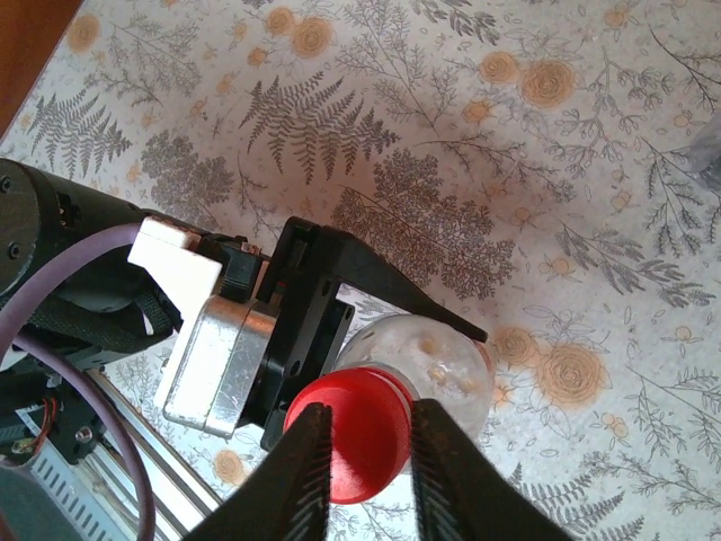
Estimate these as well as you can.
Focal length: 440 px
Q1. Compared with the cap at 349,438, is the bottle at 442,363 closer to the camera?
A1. No

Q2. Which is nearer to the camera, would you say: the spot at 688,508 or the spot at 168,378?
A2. spot at 168,378

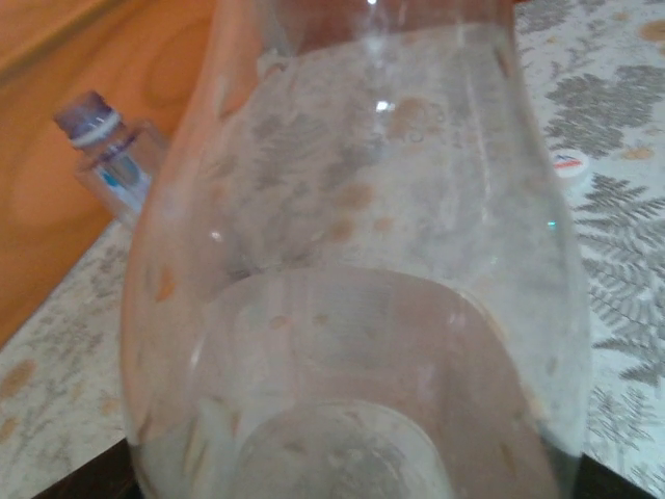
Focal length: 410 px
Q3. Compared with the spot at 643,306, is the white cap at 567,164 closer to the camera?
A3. No

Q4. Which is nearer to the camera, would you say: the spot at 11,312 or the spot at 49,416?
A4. spot at 49,416

